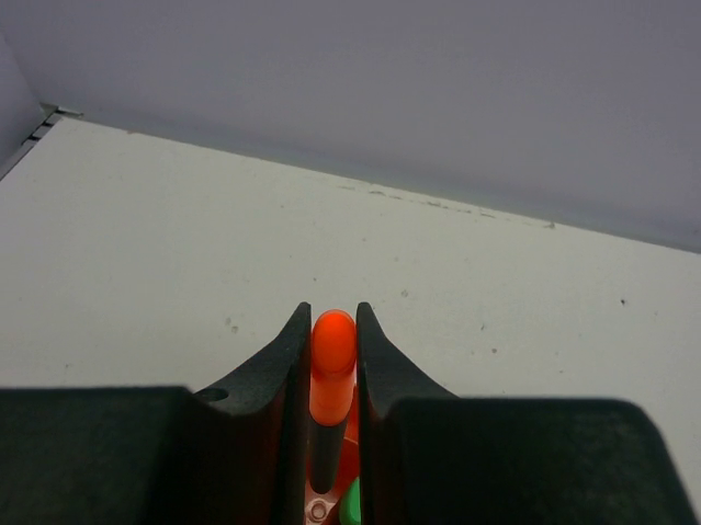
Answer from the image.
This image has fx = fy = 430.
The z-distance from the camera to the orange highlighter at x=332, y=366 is 127 millimeters.
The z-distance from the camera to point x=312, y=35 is 455 millimeters.
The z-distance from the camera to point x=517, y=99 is 475 millimeters.
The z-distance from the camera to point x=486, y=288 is 483 millimeters.
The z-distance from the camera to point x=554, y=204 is 583 millimeters.
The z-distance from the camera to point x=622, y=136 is 491 millimeters.
